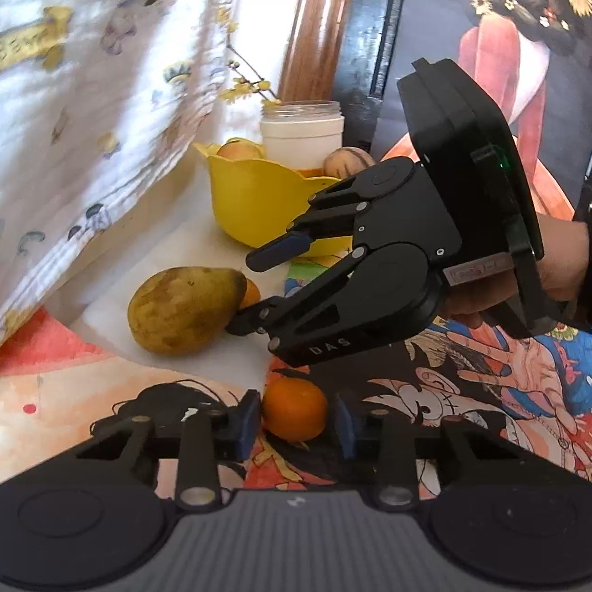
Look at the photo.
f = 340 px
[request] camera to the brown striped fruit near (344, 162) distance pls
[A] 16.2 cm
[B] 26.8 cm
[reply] B
